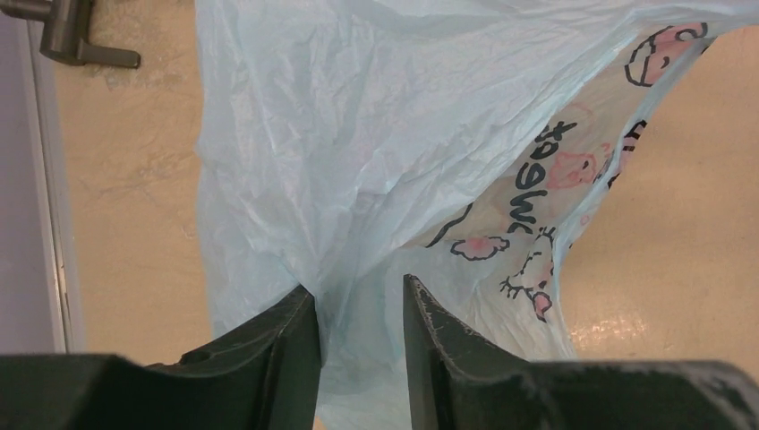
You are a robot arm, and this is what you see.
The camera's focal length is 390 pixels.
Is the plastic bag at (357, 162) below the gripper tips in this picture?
no

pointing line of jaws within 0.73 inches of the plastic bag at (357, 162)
no

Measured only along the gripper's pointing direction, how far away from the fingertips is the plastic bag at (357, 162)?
approximately 3.1 centimetres

